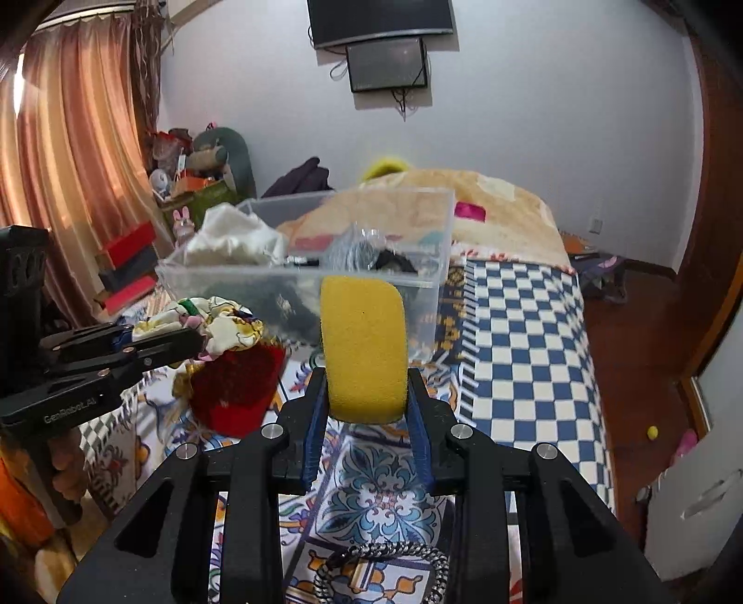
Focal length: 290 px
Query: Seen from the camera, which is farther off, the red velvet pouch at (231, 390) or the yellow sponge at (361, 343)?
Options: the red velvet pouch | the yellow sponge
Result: the red velvet pouch
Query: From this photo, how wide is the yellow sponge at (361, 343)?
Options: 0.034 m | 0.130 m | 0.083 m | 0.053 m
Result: 0.034 m
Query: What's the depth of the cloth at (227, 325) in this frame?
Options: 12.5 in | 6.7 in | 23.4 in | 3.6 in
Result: 6.7 in
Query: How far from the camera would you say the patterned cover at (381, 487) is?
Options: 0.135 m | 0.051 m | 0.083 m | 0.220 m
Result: 0.135 m
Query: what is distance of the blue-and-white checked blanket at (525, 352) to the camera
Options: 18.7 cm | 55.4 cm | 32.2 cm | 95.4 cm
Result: 18.7 cm
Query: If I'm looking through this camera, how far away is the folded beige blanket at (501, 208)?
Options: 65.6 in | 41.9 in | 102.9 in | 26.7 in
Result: 26.7 in
